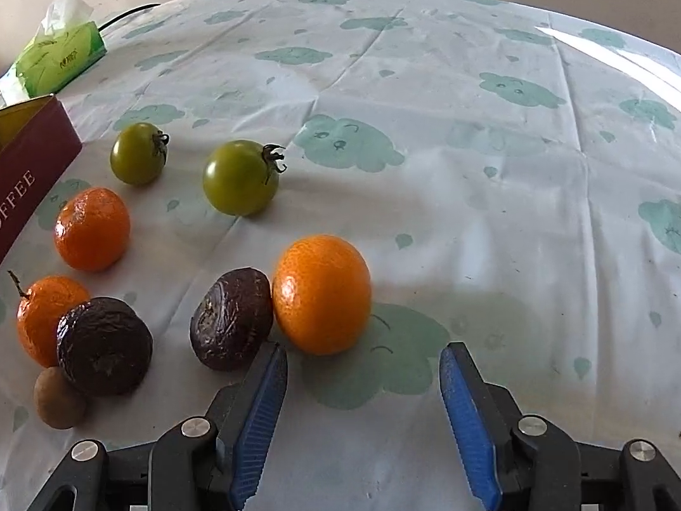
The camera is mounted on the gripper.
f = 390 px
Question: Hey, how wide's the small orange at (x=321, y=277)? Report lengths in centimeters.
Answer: around 3.2 cm

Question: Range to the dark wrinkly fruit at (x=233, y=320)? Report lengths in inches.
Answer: around 4.7 in

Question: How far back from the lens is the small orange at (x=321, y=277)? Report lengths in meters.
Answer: around 0.121 m

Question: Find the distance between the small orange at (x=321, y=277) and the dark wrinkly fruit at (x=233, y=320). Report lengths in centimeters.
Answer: around 3.2 cm

